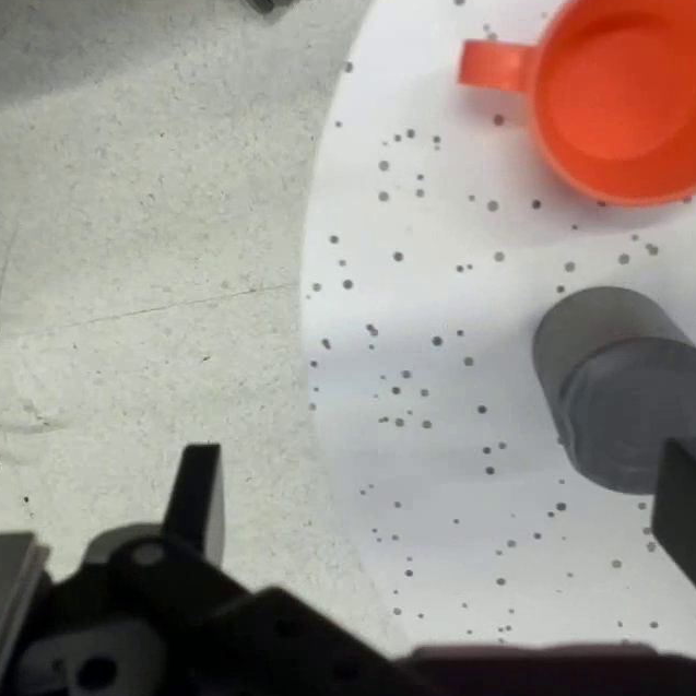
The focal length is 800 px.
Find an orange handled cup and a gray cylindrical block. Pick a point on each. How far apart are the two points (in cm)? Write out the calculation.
Orange handled cup: pixel (625, 101), depth ≈ 23.2 cm
Gray cylindrical block: pixel (630, 397), depth ≈ 20.4 cm
Difference across the image ≈ 8.6 cm
Depth difference = 23.2 − 20.4 = 2.8 cm
Straight-line distance = √(difference across the image² + depth difference²) = √(8.6² + 2.8²) = 9.0 cm
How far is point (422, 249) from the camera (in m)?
0.262
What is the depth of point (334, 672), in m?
0.084
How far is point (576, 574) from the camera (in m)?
0.288
